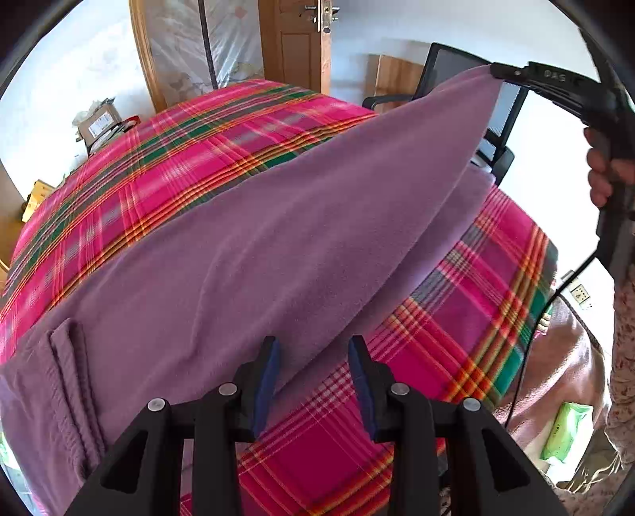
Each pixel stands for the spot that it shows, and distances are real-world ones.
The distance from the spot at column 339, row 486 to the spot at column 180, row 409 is 100 mm.
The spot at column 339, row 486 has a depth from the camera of 100 mm.
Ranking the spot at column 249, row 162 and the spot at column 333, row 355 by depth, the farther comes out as the spot at column 249, row 162.
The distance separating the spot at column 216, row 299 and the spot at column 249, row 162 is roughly 170 mm.
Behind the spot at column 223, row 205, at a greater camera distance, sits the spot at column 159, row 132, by 147 mm.
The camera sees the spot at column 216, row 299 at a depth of 144 mm.
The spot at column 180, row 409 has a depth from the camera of 68 mm.
